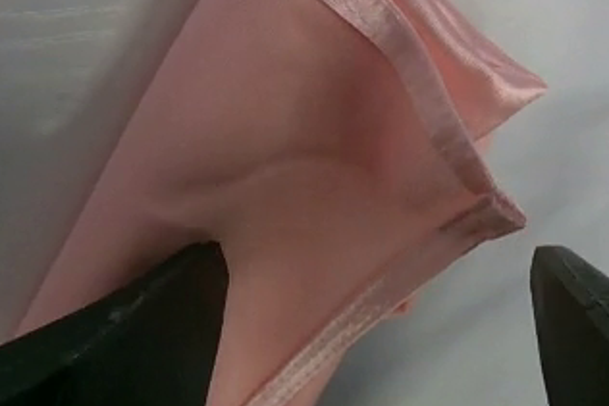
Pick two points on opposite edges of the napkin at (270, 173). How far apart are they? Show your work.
True span ≈ 7.3 cm
Edges: (145, 97), (436, 275)
Apparent span = √((436 − 145)² + (275 − 97)²) = 341 px
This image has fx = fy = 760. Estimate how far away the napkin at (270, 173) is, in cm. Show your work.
Depth = focal length × true span ÷ apparent span = 760 × 7.3 ÷ 341 = 16.3 cm
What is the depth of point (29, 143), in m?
0.130
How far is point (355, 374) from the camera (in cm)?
24.2
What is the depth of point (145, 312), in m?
0.105
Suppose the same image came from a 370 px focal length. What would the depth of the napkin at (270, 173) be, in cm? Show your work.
Depth = focal length × true span ÷ apparent span = 370 × 7.3 ÷ 341 = 7.9 cm
